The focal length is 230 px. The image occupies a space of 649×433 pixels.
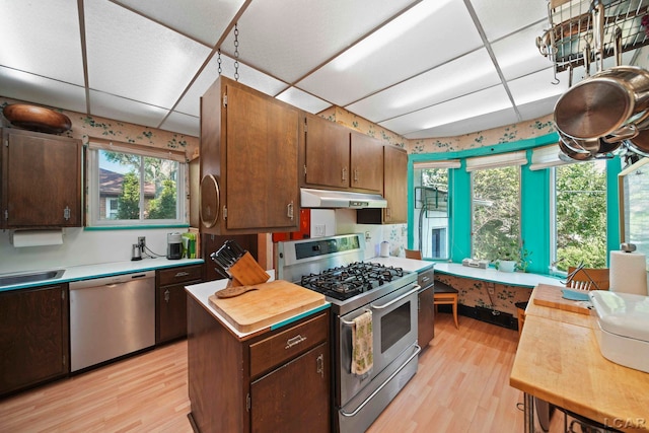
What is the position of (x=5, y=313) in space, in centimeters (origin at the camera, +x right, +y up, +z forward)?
(-250, -76, 184)

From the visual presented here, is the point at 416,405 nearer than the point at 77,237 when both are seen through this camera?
Yes

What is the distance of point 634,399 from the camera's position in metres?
0.72

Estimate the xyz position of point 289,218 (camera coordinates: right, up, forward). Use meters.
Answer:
(-0.25, -0.01, 1.69)

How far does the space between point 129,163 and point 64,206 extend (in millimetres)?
879

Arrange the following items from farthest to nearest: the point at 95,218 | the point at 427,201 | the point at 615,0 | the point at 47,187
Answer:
the point at 427,201
the point at 95,218
the point at 47,187
the point at 615,0

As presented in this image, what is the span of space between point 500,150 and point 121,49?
401 centimetres

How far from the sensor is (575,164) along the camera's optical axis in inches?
105

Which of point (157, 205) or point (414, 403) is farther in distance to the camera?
point (157, 205)

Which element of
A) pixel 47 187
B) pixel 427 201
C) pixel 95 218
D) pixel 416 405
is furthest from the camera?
pixel 427 201

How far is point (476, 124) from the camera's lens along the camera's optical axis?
3023mm

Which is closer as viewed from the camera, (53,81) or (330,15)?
(330,15)

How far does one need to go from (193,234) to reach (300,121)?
213cm

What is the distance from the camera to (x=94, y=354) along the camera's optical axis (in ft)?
7.19

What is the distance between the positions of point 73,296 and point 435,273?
4009 millimetres

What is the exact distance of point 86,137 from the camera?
8.47 feet

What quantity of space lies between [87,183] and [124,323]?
5.33 ft

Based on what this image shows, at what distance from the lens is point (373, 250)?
3.03m

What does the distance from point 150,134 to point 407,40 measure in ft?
10.3

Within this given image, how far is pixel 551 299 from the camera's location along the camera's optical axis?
1472mm

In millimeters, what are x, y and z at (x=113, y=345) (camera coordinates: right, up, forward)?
(-2051, -1249, 2277)

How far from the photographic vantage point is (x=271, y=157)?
157 cm

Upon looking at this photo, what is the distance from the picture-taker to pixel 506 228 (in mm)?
3197
